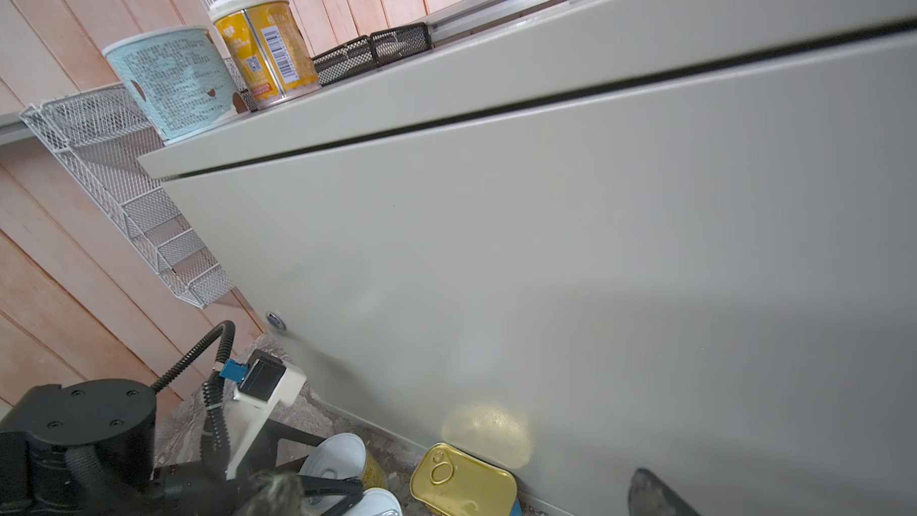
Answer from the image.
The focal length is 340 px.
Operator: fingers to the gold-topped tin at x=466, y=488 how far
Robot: approximately 243 mm
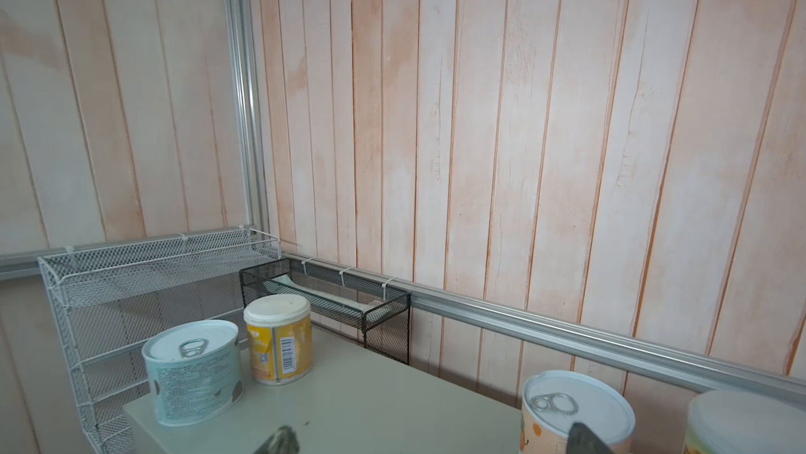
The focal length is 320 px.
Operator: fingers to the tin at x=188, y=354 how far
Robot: approximately 287 mm
